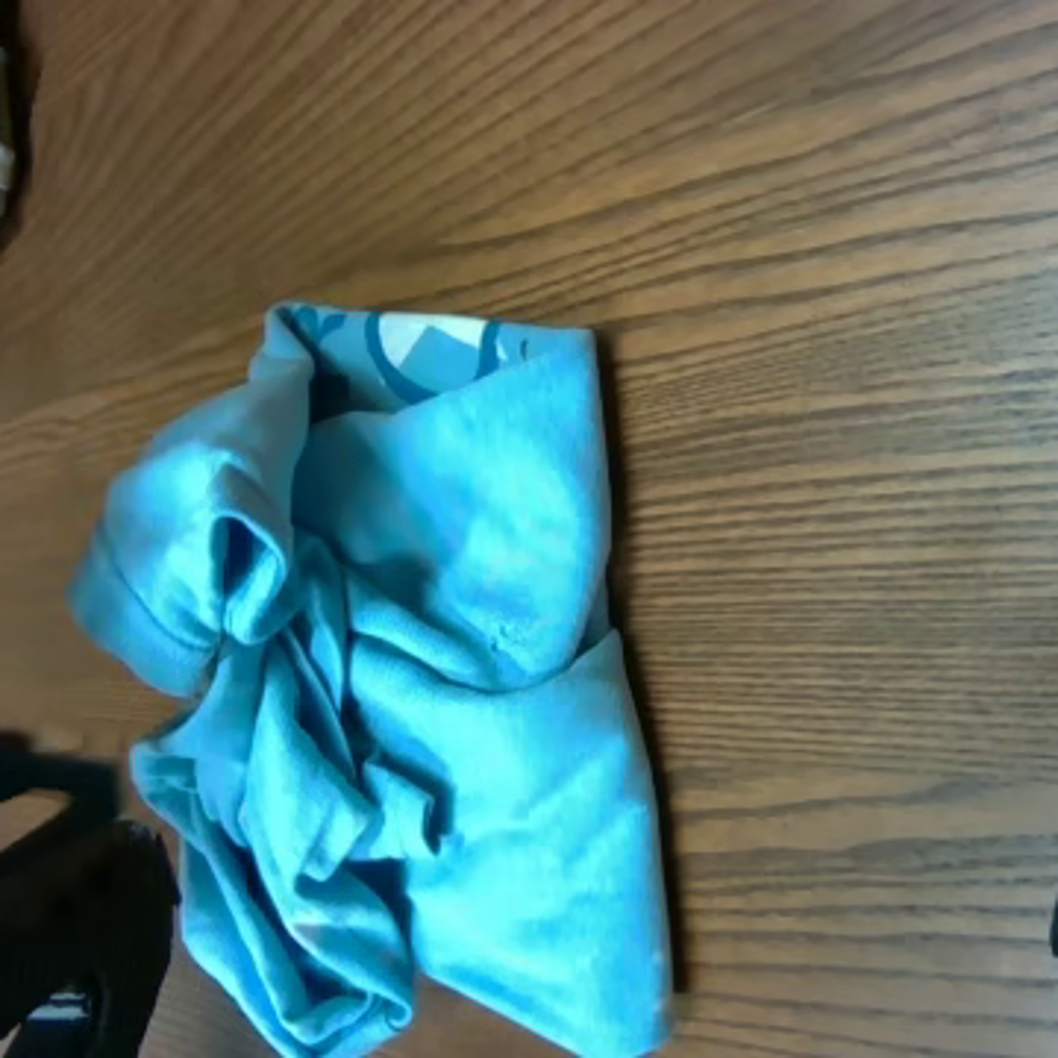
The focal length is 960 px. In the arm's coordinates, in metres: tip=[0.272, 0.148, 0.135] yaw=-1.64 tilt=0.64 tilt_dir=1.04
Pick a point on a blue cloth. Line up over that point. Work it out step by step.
Blue cloth: pixel (339, 583)
Spot straight below the gripper: (977, 598)
Gap right in the picture: about -0.174 m
Gap up in the picture: about -0.013 m
Picture right, in the arm's axes = (cos(yaw), sin(yaw)) = (cos(-1.64), sin(-1.64)) = (-0.069, -0.998)
Picture up, in the arm's axes = (-sin(yaw), cos(yaw)) = (0.998, -0.069)
Move = gap right * picture right + gap up * picture up = -0.174 * (-0.069, -0.998) + (-0.013) * (0.998, -0.069) = (-0.001, 0.175) m
New position = tip + move = (0.272, 0.148) + (-0.001, 0.175) = (0.271, 0.323) m
Distance to move = sqrt((-0.001)^2 + 0.175^2) = 0.175 m
Lined up already (within 0.02 m)? 0.175 >= 0.02, so no
